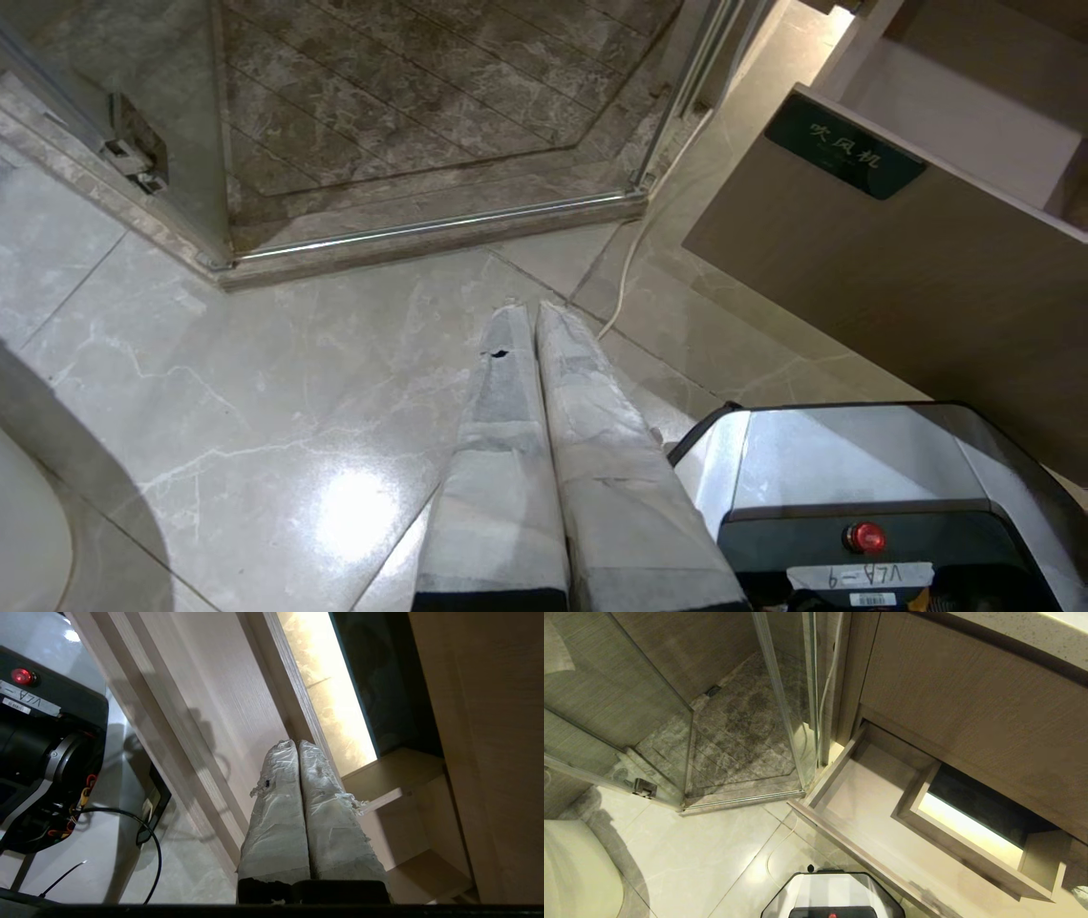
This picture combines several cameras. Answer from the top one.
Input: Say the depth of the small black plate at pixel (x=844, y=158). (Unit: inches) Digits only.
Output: 16.3
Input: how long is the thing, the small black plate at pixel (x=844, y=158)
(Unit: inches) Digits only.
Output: 3.8
